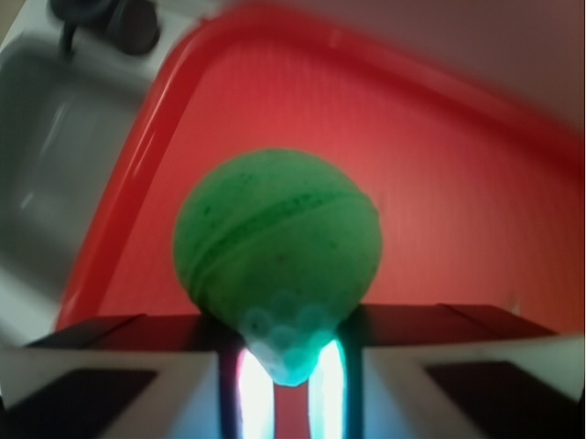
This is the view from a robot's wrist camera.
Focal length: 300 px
The red tray located at (477, 183) has a depth from the camera of 0.194 m.
The surface at (142, 291) lies at roughly 0.217 m from the camera.
The surface at (167, 269) is at a depth of 0.215 m.
Between the surface at (48, 149) and the surface at (428, 182), the one that lies farther from the camera is the surface at (48, 149).
From the surface at (451, 229) to the surface at (142, 291) it is 0.219 m.
The surface at (451, 229) has a depth from the camera of 0.195 m.
The vector from the red tray located at (477, 183) to the surface at (48, 149) has a length of 0.331 m.
